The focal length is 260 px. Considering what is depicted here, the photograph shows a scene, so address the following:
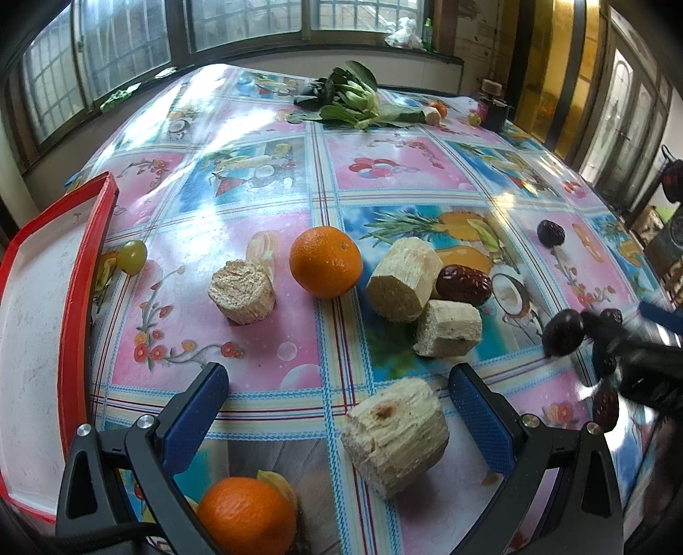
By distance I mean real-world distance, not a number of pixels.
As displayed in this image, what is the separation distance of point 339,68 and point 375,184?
1.036 ft

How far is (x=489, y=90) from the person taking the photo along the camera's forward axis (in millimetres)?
295

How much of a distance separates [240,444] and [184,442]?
34 millimetres

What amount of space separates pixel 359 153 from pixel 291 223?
0.399ft

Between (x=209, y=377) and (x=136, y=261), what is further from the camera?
(x=136, y=261)

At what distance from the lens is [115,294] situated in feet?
0.455

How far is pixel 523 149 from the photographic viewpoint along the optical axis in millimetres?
301

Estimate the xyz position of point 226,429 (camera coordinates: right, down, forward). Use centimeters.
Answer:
(-5.0, 6.2, 9.7)

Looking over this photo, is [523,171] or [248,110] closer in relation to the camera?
[523,171]

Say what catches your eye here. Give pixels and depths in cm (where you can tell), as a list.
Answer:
- green grape (131,256): 14.0 cm
- dark jar (495,109): 30.8 cm
- red-rimmed white tray (79,273)
- lone dark date (551,233): 15.9 cm
- red date (464,285): 12.6 cm
- orange (246,515)

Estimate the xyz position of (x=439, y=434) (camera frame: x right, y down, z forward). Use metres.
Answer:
(0.032, 0.046, 0.069)

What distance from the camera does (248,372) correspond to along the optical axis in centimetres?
11.4

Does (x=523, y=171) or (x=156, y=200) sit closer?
(x=156, y=200)

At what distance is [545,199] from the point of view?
21.2cm

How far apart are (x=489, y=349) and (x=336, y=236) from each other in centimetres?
9.9

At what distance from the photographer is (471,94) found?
1005 millimetres

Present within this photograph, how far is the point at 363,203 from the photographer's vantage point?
18.7 cm

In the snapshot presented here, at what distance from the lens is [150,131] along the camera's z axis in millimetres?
243
